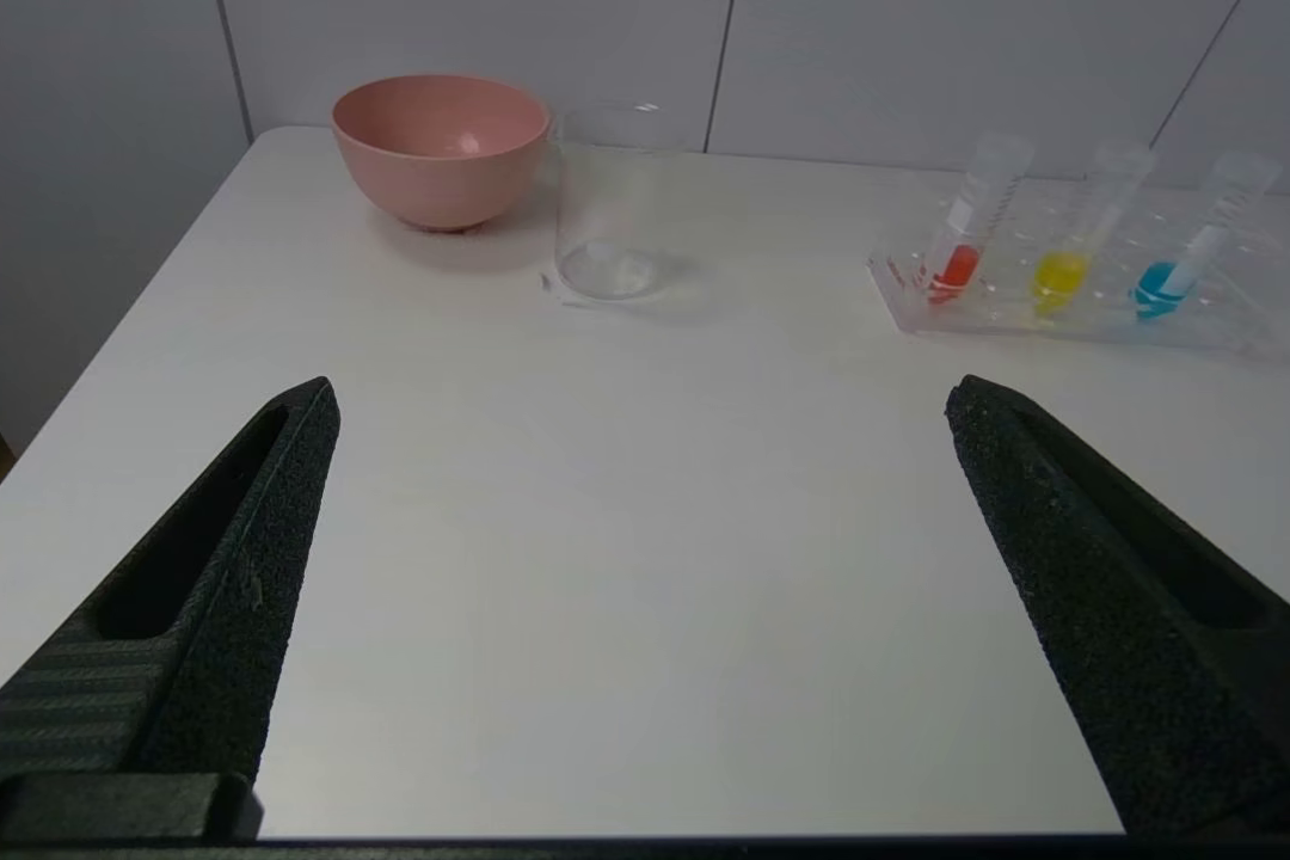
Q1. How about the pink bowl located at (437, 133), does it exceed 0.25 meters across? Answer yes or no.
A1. No.

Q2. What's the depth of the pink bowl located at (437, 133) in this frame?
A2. Around 586 millimeters.

